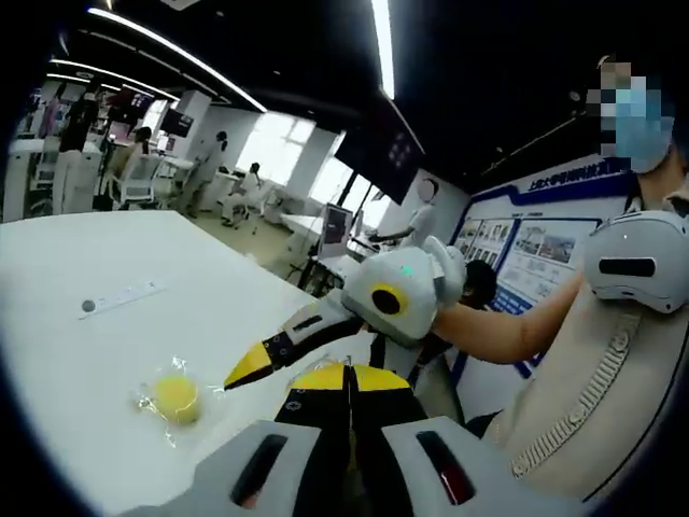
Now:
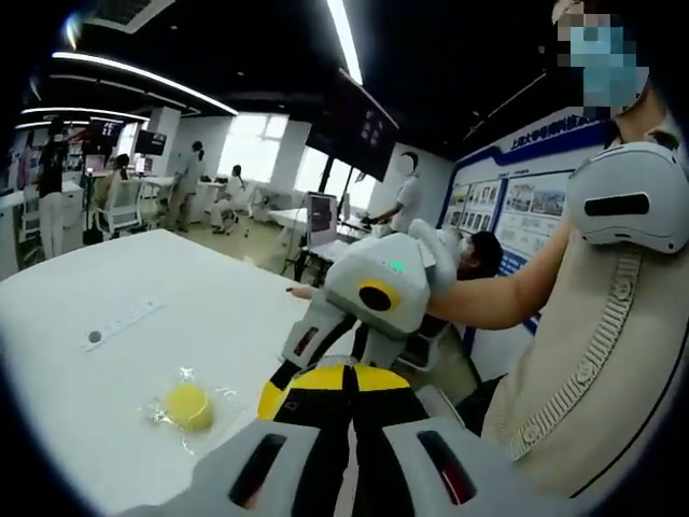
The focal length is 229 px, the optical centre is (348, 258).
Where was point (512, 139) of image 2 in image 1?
[531, 180]
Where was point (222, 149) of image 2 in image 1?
[245, 143]
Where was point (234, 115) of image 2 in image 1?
[262, 112]
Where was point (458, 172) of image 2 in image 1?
[472, 206]
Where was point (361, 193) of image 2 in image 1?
[374, 212]
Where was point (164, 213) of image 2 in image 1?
[176, 195]
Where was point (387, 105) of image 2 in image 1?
[415, 129]
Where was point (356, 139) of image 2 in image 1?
[384, 158]
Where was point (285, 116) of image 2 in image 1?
[312, 123]
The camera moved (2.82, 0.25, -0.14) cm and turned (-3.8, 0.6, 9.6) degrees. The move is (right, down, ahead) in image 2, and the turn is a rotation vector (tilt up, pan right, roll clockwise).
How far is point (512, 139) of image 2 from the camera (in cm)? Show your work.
Match in image 1: (531, 180)
Lens distortion: too large to triangulate
Depth ≈ 184.1 cm
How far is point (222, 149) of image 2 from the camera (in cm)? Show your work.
Match in image 1: (245, 143)
Lens distortion: too large to triangulate
Depth ≈ 468.5 cm
